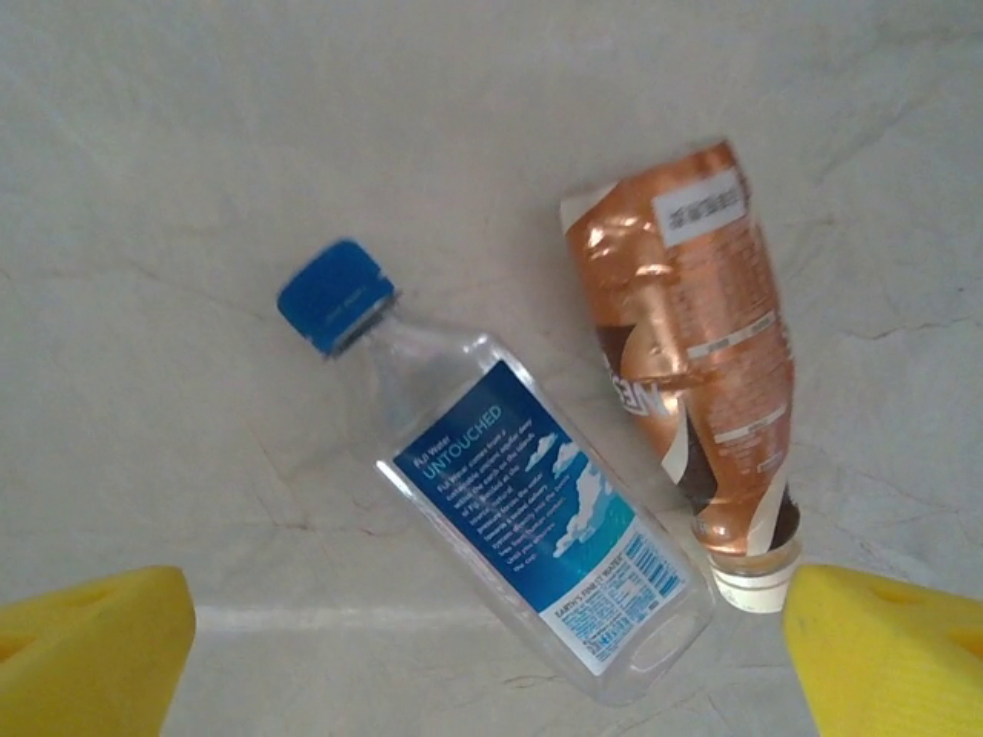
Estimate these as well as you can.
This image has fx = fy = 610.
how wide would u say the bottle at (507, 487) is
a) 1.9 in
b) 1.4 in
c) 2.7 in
a

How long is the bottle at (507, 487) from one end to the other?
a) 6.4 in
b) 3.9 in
a

